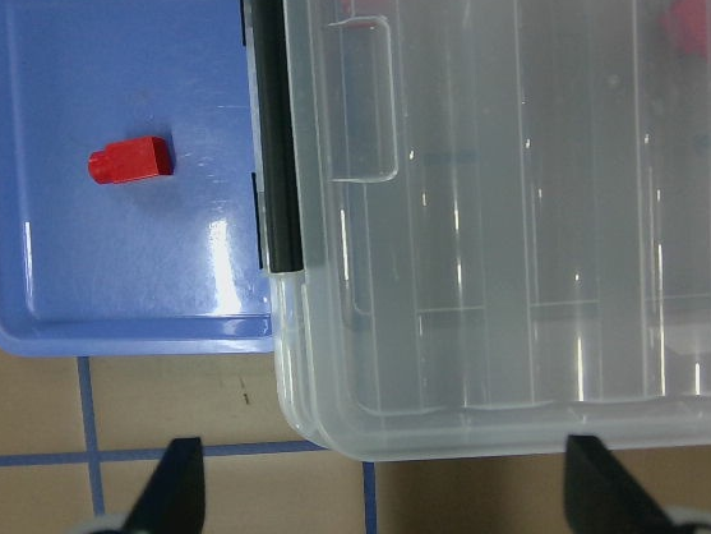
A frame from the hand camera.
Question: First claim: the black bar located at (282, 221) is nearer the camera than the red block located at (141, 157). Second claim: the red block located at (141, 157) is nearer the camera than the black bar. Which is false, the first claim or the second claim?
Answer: the second claim

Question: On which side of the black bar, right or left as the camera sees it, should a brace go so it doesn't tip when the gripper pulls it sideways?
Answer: right

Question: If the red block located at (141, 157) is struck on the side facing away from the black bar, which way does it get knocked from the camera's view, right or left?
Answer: right

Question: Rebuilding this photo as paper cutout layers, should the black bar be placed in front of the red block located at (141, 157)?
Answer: yes

